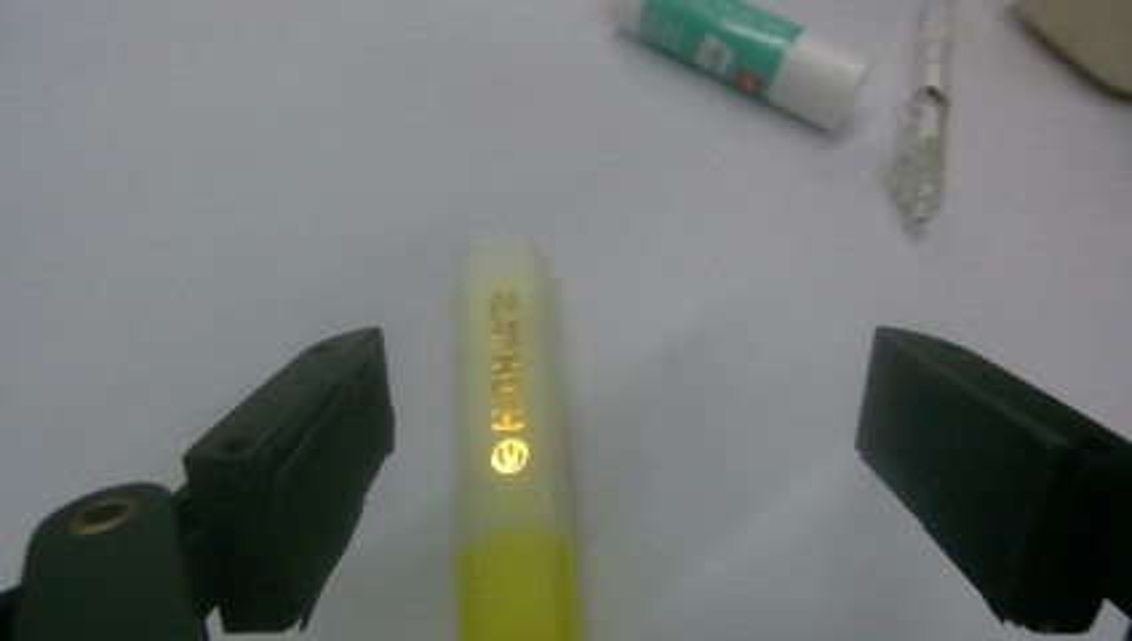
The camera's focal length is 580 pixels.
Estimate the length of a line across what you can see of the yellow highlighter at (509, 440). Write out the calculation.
Actual size ≈ 2.3 cm
Edge pixels: (463, 443), (561, 437)
Size in pixels = sqrt((561 - 463)^2 + (443 - 437)^2) = 98 px
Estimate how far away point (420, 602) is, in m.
0.125
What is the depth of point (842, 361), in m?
0.159
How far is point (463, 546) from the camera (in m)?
0.122
